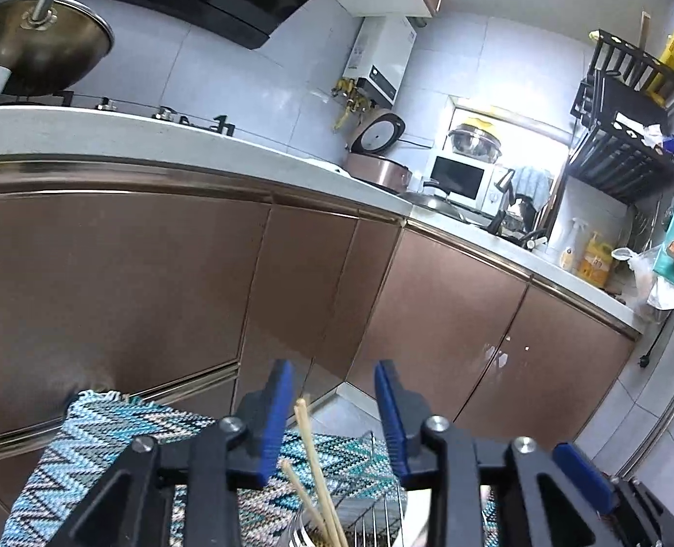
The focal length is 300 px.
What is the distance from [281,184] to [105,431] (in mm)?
425

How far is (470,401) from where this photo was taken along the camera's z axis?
0.868m

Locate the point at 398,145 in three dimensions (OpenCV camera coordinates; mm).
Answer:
(327, -689, 1481)

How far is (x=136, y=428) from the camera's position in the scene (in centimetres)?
26.3

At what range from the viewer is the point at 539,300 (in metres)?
0.742

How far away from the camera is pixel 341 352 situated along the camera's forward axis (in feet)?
3.180

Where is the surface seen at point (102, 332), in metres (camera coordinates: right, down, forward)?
(-0.288, 0.069, 0.280)

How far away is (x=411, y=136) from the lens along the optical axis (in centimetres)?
144.2

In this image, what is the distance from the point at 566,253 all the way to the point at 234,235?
1.302 m

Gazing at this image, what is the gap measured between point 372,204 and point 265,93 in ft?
2.112

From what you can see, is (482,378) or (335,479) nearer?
(335,479)

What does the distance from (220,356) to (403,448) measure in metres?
0.483

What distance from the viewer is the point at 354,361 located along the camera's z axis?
1.096 m

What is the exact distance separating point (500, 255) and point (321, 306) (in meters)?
0.546

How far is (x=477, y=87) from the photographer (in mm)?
1240

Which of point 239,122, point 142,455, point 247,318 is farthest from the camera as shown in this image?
point 239,122

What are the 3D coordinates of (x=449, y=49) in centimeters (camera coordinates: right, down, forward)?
(63.5, -128.4, 126.0)

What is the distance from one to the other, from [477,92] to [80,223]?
1702 millimetres

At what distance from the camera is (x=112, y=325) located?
29.0 centimetres

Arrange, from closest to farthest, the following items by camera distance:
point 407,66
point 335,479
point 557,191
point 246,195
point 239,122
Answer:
point 335,479 < point 246,195 < point 239,122 < point 557,191 < point 407,66

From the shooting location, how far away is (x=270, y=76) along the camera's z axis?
0.910 m

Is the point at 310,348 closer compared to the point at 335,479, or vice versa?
the point at 335,479
